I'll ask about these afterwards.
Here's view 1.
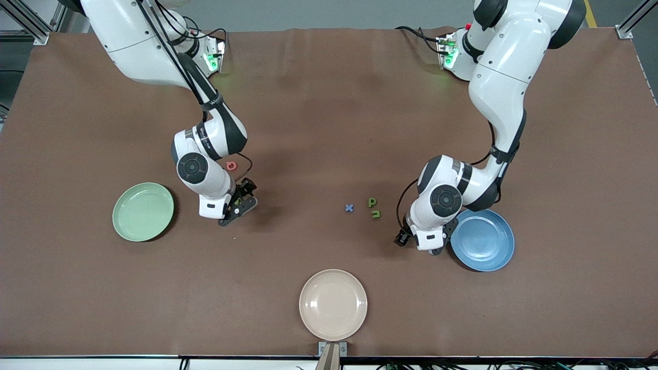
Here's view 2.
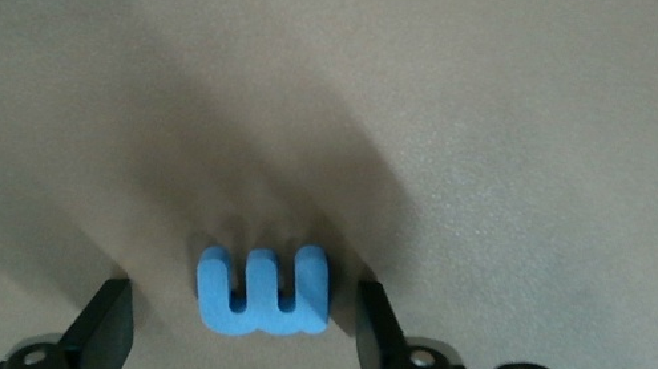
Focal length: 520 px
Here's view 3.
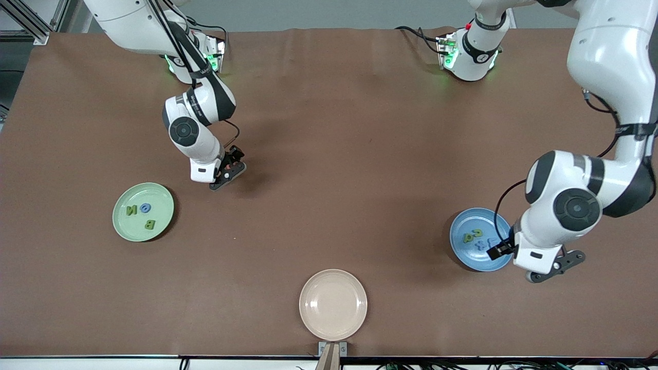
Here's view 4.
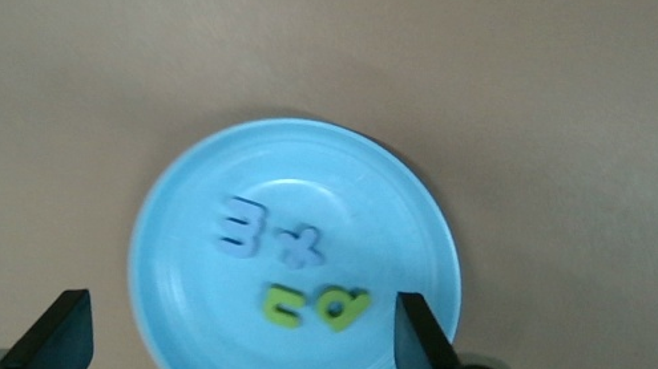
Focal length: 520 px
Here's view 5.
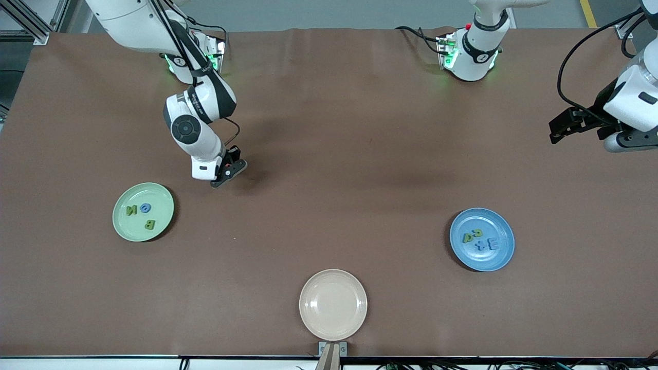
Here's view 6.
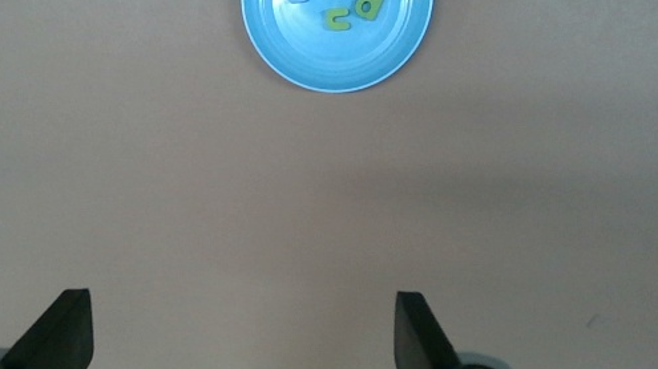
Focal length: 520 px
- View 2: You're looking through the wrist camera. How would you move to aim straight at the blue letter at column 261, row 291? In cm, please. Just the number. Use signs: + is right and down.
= 0.6, -1.8
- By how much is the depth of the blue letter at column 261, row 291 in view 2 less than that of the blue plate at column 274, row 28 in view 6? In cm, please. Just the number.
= 42.0
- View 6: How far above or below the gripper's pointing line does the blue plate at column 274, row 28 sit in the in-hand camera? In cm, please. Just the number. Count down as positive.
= -13.4
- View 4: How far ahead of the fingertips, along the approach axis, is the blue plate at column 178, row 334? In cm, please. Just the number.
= 16.2
